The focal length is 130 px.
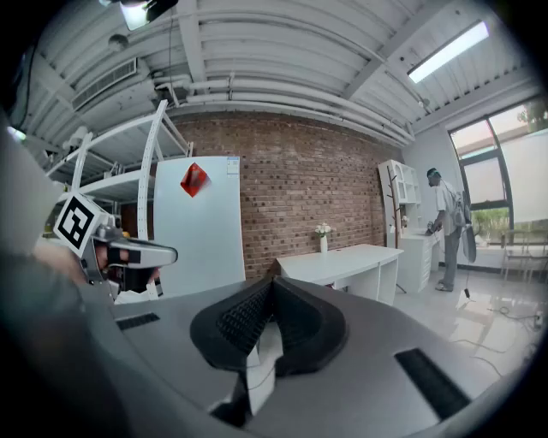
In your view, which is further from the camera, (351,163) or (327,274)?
(351,163)

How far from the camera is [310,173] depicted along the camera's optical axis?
1.465m

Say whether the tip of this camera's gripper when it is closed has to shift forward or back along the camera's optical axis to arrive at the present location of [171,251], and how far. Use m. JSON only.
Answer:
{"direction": "forward", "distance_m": 0.067}

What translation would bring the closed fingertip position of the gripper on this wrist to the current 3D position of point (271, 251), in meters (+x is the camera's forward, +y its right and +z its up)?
(1.212, -0.046, -0.303)

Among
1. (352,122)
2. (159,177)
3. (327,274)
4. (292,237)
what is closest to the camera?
(159,177)

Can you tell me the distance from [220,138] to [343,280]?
215.7cm

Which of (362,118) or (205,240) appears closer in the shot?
(205,240)

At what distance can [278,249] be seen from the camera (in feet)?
4.382

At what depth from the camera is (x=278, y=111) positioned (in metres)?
1.417

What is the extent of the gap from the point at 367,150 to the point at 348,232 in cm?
142.6

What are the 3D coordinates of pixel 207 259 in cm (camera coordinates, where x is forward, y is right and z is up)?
(63.4, -36.8, -23.1)

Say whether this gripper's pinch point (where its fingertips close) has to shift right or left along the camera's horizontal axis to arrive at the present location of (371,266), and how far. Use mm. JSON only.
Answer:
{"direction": "right", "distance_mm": 775}

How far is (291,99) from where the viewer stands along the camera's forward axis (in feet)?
3.959

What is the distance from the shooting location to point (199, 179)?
0.643 metres

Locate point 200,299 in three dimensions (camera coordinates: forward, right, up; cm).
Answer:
(6.1, -4.3, -4.8)

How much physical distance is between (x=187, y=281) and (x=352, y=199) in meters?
1.895

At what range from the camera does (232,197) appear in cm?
68.6

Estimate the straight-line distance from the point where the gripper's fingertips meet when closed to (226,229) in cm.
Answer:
62.0

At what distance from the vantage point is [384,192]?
64.35 inches

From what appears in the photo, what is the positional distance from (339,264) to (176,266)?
1.136m

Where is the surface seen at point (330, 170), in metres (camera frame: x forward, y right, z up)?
(1.528, 0.682, 0.584)

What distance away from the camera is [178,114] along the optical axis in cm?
115.6

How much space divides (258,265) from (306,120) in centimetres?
193.4

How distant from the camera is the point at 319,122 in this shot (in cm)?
156.4

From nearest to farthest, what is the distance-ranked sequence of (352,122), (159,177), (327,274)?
1. (159,177)
2. (327,274)
3. (352,122)

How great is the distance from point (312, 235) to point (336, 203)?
52.6 centimetres
